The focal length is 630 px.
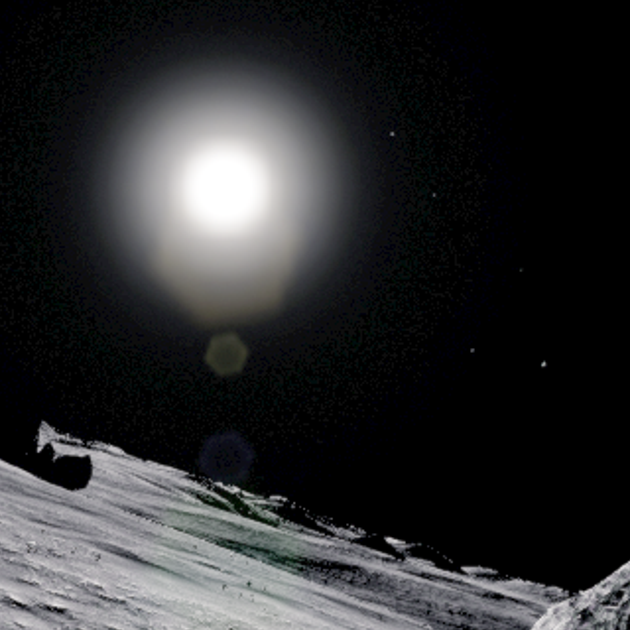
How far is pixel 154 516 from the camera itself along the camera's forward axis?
64.4 meters

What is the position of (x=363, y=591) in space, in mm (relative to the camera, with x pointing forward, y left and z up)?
(61112, -4642, -28122)

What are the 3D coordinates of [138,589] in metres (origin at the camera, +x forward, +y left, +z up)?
(4.63, 1.41, -2.21)

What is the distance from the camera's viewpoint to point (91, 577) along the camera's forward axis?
4439 mm

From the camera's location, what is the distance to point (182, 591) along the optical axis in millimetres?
5216

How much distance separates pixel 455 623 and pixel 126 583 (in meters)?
60.3

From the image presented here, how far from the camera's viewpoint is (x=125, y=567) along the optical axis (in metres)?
5.40

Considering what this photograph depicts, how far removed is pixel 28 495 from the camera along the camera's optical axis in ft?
29.6

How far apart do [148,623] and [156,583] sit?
160 cm

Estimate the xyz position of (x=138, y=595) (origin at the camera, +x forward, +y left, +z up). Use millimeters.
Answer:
(4408, 1343, -2157)

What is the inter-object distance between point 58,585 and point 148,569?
2090mm

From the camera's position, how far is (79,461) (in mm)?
28026

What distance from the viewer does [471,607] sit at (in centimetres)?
6589

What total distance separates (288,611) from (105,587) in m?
2.59

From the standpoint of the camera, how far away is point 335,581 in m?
62.4

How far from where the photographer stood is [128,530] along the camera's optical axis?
8.79 meters
